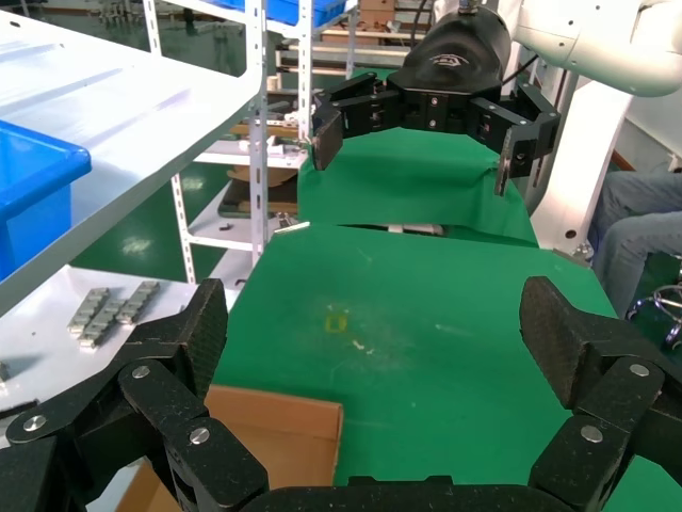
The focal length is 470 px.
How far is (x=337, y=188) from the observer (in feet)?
4.436

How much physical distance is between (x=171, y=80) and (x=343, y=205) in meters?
0.748

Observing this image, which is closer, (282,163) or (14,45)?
(14,45)

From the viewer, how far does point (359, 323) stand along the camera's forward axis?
0.702 m

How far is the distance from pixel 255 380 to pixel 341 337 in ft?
0.463

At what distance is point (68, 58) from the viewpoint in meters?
0.660

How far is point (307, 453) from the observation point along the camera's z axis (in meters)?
0.503

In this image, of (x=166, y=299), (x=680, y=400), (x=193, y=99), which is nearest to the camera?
(x=680, y=400)

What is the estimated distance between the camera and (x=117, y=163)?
458 millimetres

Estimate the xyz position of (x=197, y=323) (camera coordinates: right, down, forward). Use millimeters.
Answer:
(-39, 18, 125)

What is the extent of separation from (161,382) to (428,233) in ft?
4.313

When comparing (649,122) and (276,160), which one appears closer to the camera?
(276,160)

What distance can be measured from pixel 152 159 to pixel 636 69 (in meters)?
0.551

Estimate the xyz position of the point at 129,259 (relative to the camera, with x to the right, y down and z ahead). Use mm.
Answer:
(-959, 17, 2094)

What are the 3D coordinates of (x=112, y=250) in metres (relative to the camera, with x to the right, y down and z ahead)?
(-1.063, -0.027, 2.146)

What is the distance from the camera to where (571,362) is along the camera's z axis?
0.396 feet

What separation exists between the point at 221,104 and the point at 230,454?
0.622 meters

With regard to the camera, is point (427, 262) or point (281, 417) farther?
point (427, 262)

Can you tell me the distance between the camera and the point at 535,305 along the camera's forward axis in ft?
0.472

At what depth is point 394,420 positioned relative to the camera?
561 mm

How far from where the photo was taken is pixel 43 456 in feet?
0.265

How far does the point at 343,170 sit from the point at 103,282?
0.697 metres

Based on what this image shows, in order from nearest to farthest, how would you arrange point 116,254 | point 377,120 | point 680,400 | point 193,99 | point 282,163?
point 680,400
point 377,120
point 193,99
point 282,163
point 116,254
